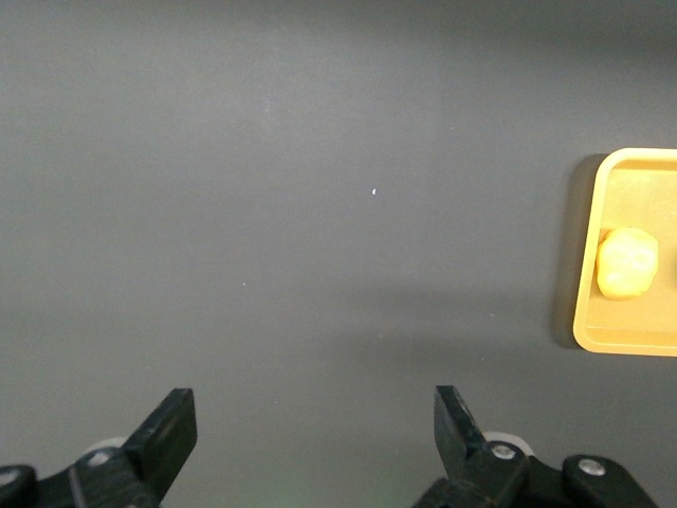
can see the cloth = No
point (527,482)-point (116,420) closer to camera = Point (527,482)
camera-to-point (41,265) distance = 57.8 centimetres
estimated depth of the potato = 48.8 centimetres
